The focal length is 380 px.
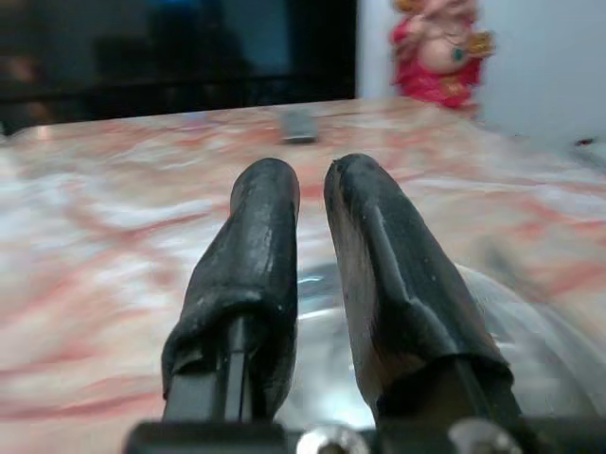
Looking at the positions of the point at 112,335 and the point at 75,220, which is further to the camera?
the point at 75,220

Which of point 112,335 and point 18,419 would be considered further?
point 112,335

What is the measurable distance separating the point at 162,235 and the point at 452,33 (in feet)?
3.65

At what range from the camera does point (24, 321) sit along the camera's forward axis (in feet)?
0.91

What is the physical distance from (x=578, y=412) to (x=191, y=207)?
0.37 m

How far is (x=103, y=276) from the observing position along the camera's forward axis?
1.060 feet

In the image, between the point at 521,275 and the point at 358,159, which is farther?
the point at 521,275

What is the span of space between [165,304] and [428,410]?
0.840ft

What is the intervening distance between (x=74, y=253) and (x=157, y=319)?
0.474 ft

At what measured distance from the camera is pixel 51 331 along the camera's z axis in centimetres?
26.8

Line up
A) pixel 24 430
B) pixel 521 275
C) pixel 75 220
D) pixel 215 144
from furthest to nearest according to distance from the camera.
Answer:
pixel 215 144
pixel 75 220
pixel 521 275
pixel 24 430

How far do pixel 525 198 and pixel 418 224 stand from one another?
1.380 ft

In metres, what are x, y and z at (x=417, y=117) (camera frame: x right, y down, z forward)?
(0.249, -0.228, 0.814)

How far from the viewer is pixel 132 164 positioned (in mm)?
574

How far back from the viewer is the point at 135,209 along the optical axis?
0.43 meters

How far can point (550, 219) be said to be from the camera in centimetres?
37.9

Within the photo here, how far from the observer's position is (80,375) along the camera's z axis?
0.765 ft

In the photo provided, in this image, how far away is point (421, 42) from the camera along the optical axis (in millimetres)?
1115

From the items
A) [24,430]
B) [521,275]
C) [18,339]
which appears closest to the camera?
[24,430]

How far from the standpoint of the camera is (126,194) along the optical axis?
18.58 inches

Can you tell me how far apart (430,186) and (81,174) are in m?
0.48

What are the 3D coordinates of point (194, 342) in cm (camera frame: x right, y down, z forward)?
(-1.9, 2.1, 6.7)

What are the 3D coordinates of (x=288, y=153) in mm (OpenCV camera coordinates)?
(-21, -108, 585)
